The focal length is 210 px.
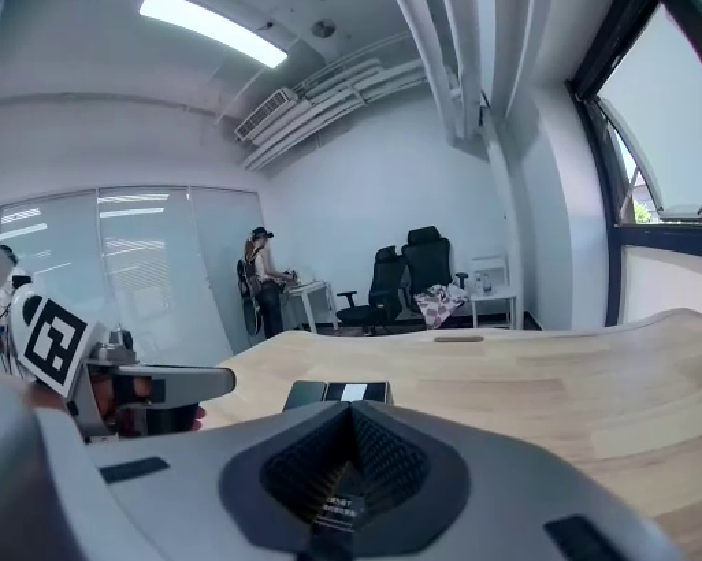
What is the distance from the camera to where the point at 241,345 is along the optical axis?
2.508 metres

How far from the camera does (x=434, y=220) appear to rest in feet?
7.041

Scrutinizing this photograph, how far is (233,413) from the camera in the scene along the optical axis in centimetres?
32.8

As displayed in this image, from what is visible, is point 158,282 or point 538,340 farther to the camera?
point 158,282

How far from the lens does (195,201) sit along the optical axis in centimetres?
219.5

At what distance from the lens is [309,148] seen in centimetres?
273.3

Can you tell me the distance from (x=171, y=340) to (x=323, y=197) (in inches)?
99.96

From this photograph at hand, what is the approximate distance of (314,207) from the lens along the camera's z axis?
2.816m

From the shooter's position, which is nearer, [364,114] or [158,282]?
[158,282]

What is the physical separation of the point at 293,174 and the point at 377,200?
1413mm

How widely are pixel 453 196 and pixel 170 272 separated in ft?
10.476

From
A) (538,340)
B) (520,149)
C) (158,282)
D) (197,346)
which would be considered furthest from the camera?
(197,346)

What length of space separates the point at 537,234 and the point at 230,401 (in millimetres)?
2153

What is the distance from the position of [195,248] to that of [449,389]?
2.834m

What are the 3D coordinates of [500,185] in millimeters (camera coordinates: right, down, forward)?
(1252, -830, 1475)

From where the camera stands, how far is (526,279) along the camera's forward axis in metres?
1.650

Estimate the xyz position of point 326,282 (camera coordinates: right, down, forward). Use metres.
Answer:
(-0.347, 0.026, 2.900)

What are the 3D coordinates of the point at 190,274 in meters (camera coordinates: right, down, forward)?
(-1.879, -0.106, 2.097)

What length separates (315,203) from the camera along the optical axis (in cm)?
279.3

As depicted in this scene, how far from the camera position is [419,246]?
2.163 metres

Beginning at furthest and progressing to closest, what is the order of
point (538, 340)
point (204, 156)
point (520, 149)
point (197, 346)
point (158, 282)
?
point (204, 156) → point (197, 346) → point (158, 282) → point (520, 149) → point (538, 340)

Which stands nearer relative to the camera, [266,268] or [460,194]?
[460,194]

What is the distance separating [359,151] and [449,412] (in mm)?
2826
